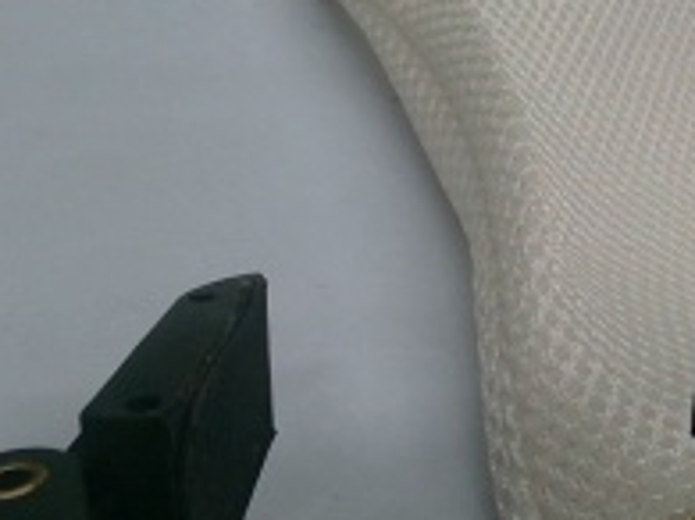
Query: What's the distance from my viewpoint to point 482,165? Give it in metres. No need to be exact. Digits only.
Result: 0.17
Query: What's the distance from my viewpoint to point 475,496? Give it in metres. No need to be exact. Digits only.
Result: 0.13
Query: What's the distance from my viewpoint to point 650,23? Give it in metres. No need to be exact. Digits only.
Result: 0.23
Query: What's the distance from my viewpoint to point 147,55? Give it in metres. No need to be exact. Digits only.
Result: 0.20
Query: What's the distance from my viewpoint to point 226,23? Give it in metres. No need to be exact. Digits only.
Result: 0.22
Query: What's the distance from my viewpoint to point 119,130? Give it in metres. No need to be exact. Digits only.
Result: 0.18
